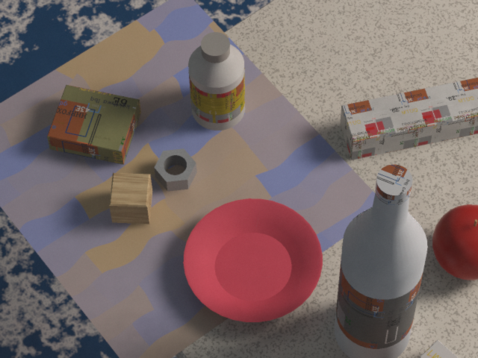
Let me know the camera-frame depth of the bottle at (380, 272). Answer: 1.34 m.
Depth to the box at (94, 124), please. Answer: I'd say 1.62 m.
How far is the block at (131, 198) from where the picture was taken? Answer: Estimated at 1.56 m.
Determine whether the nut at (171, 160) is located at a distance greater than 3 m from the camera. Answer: No.
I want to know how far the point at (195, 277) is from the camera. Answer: I'd say 1.54 m.
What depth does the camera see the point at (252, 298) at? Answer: It's about 1.54 m away.
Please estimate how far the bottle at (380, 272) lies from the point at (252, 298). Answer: It's about 0.23 m.
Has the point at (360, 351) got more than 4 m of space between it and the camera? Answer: No.
